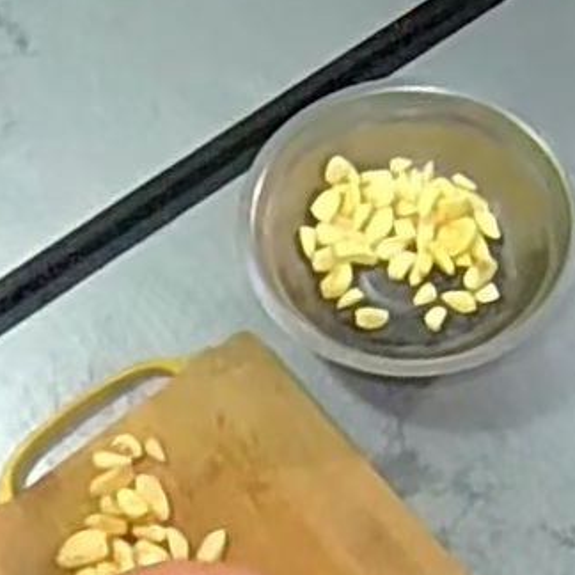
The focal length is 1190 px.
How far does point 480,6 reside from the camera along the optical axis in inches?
27.63

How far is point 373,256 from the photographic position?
2.011 feet

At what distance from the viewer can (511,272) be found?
24.06 inches

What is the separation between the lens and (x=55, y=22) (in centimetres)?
71.6

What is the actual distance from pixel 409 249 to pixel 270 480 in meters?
0.141

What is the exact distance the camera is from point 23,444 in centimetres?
58.8

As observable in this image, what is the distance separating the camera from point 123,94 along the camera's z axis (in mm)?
691

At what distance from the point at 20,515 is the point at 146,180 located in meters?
0.194

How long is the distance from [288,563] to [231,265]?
161 millimetres

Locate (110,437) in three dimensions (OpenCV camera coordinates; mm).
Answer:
(-81, 70, 569)

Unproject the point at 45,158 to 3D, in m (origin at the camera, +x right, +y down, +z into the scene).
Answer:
(-0.133, -0.071, 0.670)

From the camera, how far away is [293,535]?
54.1cm

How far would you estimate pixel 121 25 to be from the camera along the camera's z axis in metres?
0.715

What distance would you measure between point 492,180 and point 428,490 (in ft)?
0.575

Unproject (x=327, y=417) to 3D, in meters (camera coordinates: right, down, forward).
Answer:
(0.019, 0.062, 0.571)

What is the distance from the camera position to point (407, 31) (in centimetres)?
69.5

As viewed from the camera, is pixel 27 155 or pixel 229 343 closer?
pixel 229 343

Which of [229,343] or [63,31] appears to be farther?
[63,31]

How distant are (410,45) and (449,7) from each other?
0.038m

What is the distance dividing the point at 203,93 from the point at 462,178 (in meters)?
0.163
